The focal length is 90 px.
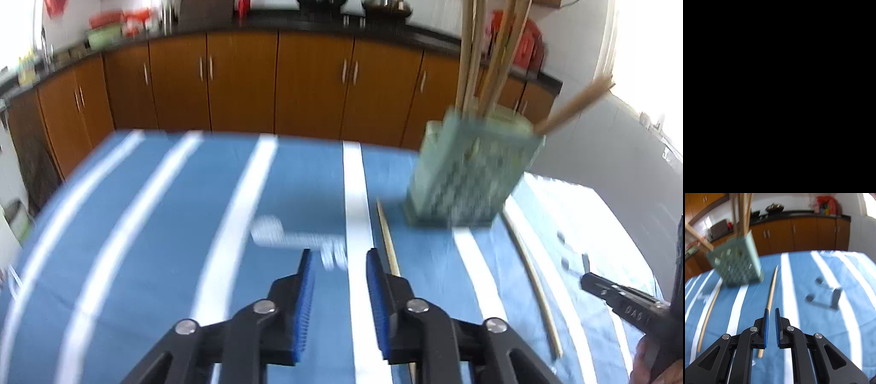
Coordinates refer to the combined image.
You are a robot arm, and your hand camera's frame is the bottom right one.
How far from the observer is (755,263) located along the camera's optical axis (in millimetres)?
222

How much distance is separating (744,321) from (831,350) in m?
0.180

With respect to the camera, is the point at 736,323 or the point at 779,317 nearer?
the point at 779,317

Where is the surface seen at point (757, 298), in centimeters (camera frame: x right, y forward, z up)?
(-5.8, 22.6, -2.5)

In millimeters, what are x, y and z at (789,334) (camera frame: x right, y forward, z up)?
(9, 75, -42)

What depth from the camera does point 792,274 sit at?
0.273 meters

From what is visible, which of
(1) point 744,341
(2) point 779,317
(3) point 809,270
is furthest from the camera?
(3) point 809,270

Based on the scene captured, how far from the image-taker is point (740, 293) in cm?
24.6

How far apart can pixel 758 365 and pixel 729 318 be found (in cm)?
13.3

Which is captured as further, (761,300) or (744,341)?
(761,300)

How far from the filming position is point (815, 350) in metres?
0.057

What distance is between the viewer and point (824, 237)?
121.6 centimetres

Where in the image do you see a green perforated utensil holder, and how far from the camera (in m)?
(737, 265), 0.211 m

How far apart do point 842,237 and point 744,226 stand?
179.0 centimetres

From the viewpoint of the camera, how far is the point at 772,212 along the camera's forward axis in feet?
3.557

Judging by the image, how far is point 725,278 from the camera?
9.47 inches

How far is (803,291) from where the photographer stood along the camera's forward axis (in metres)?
0.221

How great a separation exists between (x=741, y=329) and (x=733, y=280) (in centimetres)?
15.2
